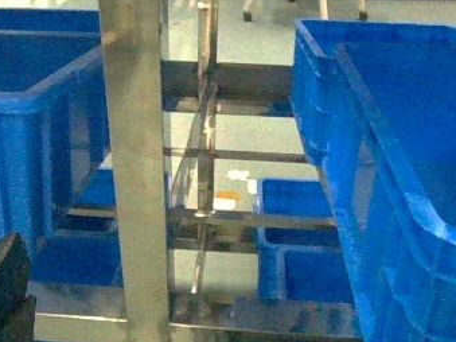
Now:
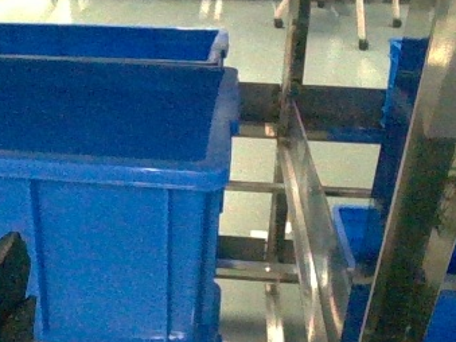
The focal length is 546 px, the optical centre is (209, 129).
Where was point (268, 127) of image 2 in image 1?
[192, 101]
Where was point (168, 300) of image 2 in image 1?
[5, 209]
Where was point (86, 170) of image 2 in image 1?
out of view
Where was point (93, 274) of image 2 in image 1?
out of view
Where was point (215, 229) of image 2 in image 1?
[42, 151]
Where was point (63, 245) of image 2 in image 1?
out of view
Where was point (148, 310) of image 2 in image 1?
out of view
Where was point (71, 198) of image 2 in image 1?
out of view
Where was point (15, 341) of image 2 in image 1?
on the gripper
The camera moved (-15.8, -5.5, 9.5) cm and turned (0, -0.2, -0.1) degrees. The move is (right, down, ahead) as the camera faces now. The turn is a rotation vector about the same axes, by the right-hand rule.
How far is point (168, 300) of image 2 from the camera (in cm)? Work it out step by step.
Match in image 1: (5, 209)
Lens distortion: small
Without the rotation = (5, 209) rotated by (0, 0.2, 0.1) degrees = (7, 209)
Disparity in x = 7 - 168 = -161 px
Pixels from centre = 7 - 209 = -202 px
Depth = (focal length * move right - pixels from centre * move ahead) / disparity = (546 * (-15.8) - (-202) * 9.5) / (-161) = (-8626.8 - (-1919)) / (-161) = -6707.8 / (-161) = 41.7 cm
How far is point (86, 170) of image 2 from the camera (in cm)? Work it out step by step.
Match in image 1: out of view, so can't triangulate
Depth by eye: about 36.4 cm
